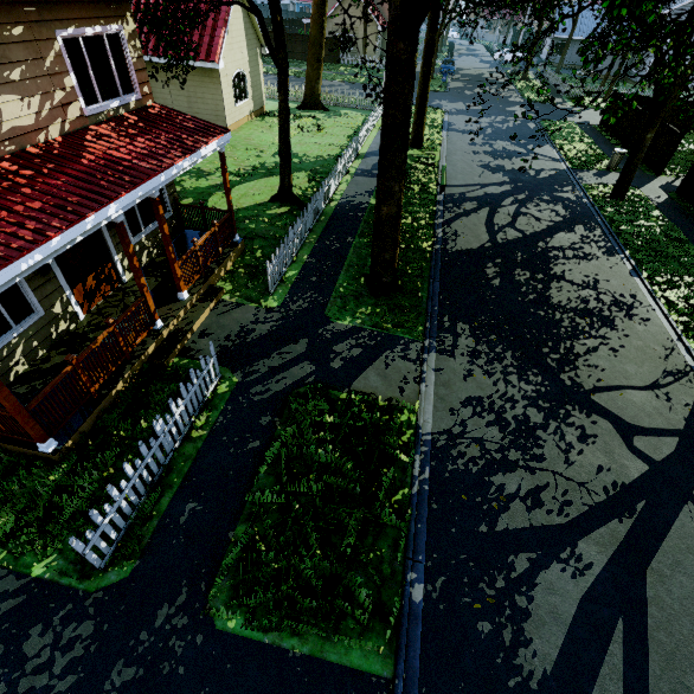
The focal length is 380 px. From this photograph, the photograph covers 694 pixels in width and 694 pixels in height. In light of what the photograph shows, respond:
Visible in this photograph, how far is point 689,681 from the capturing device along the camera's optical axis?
17.0 ft

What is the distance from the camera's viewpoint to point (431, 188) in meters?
17.7

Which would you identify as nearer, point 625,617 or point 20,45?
point 625,617

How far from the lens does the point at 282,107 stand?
43.3ft

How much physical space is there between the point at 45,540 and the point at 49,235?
15.2 feet

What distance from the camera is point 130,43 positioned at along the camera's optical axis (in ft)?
28.9

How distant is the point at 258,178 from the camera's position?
1682cm

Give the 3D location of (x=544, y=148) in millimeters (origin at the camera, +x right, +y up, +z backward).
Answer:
(12368, 12452, -23860)

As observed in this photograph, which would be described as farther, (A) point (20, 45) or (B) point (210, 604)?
(A) point (20, 45)

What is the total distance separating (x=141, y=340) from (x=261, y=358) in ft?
8.70

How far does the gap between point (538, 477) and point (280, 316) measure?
7003mm

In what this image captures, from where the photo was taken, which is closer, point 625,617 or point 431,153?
point 625,617

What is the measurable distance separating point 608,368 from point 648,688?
259 inches

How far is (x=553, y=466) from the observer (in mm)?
7491

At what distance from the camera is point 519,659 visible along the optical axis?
526 centimetres

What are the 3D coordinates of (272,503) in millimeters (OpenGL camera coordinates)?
(-1276, -2702, -6515)

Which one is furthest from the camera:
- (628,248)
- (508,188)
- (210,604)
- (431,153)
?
(431,153)

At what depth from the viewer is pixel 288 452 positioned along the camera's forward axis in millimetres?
7236

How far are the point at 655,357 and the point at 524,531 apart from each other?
22.5 feet

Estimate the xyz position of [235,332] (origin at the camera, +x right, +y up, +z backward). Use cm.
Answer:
(-282, 37, -953)

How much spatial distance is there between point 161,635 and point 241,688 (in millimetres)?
1280

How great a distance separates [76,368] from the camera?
22.0 ft

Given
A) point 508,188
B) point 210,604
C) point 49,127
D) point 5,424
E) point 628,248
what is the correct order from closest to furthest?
point 210,604 → point 5,424 → point 49,127 → point 628,248 → point 508,188
